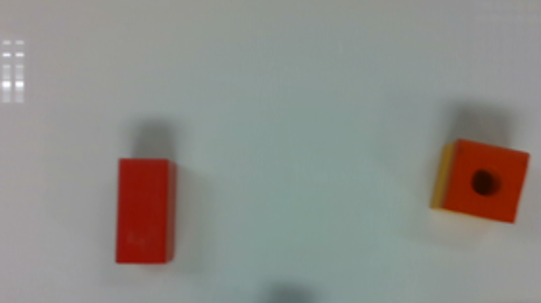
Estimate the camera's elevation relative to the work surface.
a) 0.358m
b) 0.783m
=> a) 0.358m
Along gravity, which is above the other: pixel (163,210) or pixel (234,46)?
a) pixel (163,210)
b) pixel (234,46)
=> a) pixel (163,210)
